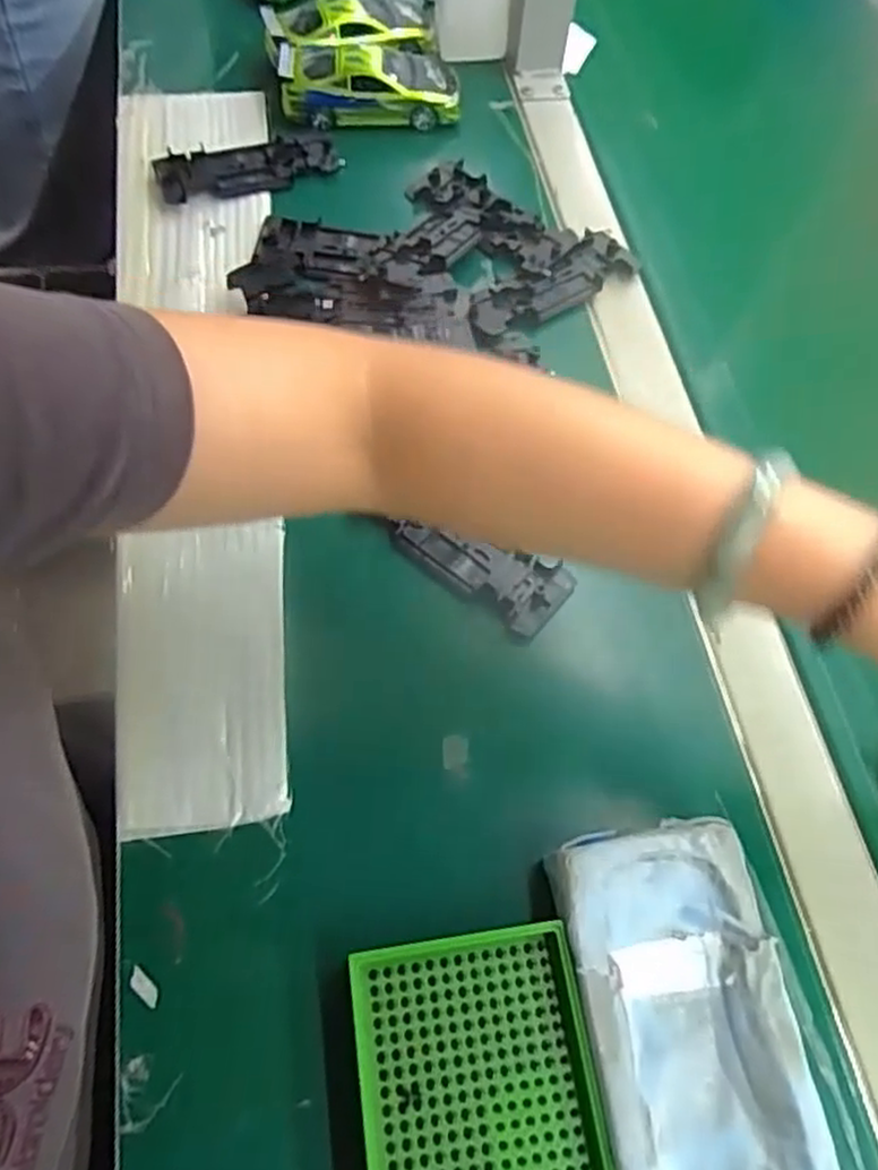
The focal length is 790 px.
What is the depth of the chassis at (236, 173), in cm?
55.6
